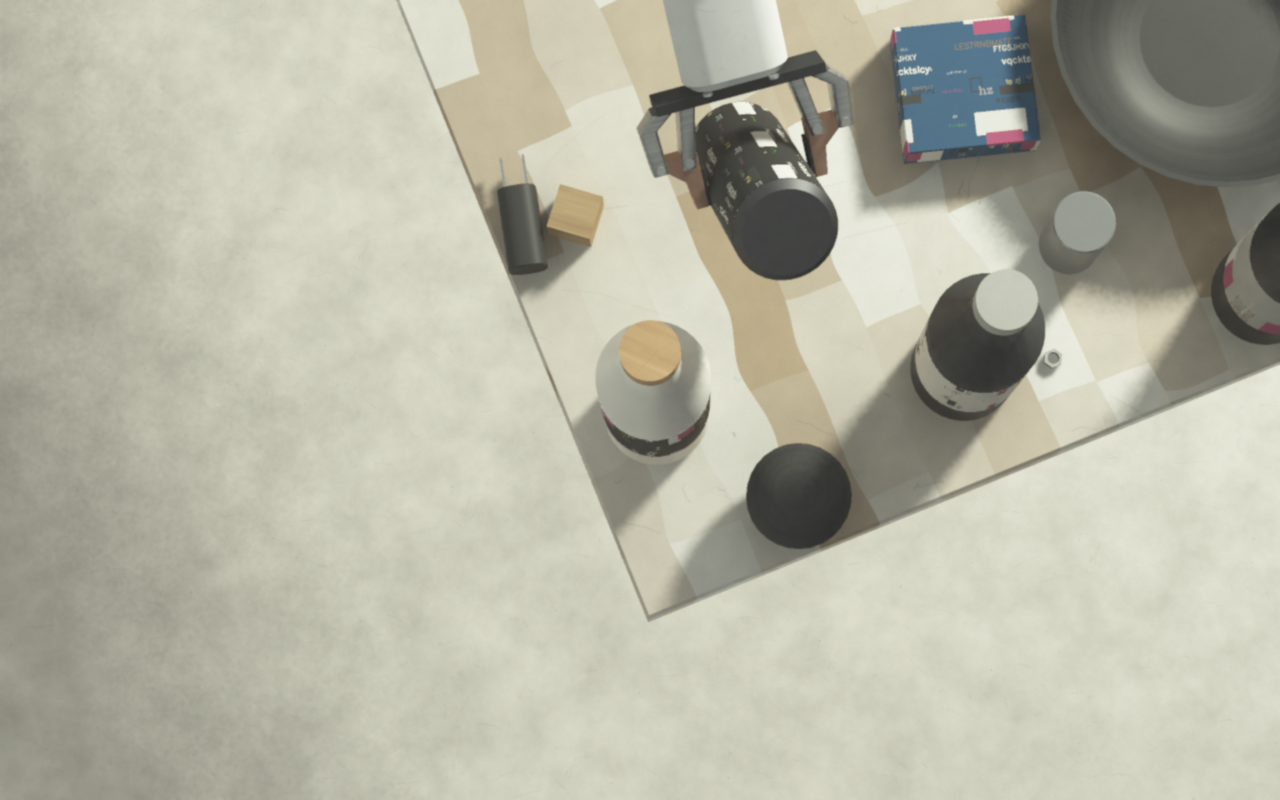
Which one is closer to the lens, the plug at pixel <521, 226> or the spot at pixel <1271, 734>, in this image? Answer in a sentence.
Answer:
For the plug at pixel <521, 226> versus the spot at pixel <1271, 734>, closer to the camera is the plug at pixel <521, 226>.
how far away is the bottle at pixel <978, 344> from the camera in this shot
Use metres. Tell me briefly.
Answer:
The depth of the bottle at pixel <978, 344> is 1.43 m.
What's the z-distance of the cylinder at pixel <1077, 232> from the camera? Use metres. Answer in a sentence.
Answer:
The z-distance from the camera to the cylinder at pixel <1077, 232> is 1.55 m.
If I drew a straight line from the spot at pixel <1218, 23> to the bottle at pixel <978, 344>, how long would it be? Use metres. Answer in a sentence.
Answer:
In the real scene, the spot at pixel <1218, 23> and the bottle at pixel <978, 344> are separated by 0.32 m, point to point.
